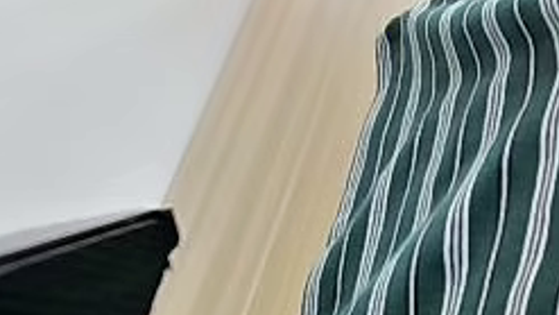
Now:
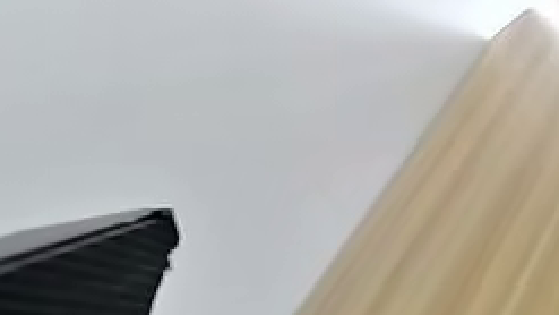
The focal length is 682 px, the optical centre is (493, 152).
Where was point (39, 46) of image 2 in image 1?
out of view
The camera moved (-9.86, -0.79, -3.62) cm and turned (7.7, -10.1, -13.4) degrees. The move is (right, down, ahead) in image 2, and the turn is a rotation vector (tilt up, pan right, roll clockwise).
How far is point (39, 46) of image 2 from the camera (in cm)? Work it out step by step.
Same point in image 1: out of view, so can't triangulate
Depth by eye ≈ 68.1 cm
